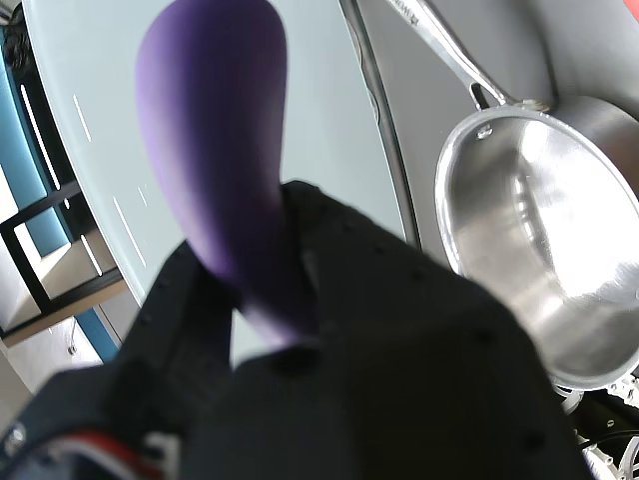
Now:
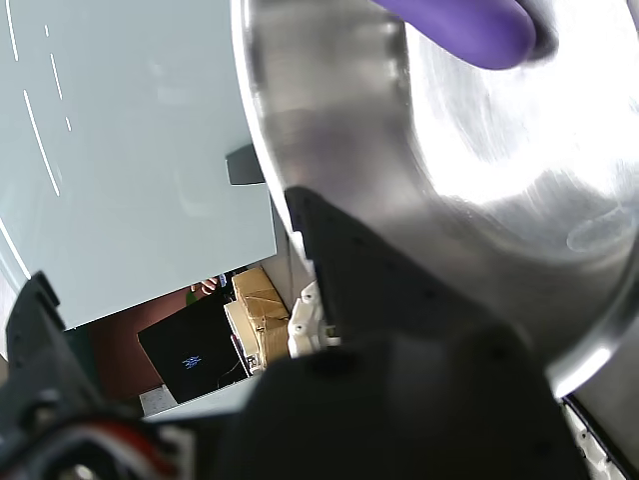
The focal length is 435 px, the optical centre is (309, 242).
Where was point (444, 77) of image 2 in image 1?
[558, 220]
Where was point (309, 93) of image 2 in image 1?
[487, 248]
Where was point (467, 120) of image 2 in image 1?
[574, 243]
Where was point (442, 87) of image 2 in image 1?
[557, 226]
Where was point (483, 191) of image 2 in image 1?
[588, 281]
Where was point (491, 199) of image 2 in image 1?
[593, 285]
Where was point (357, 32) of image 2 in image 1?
[507, 203]
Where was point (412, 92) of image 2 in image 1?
[540, 232]
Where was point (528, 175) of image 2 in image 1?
[611, 266]
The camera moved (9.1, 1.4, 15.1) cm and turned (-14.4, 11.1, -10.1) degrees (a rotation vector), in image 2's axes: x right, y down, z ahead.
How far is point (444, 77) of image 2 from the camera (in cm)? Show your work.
Same point in image 1: (558, 220)
Lens distortion: too large to triangulate
Depth ~ 20.7 cm
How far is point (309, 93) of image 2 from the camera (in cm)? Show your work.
Same point in image 1: (487, 248)
Lens distortion: too large to triangulate
Depth ~ 22.2 cm
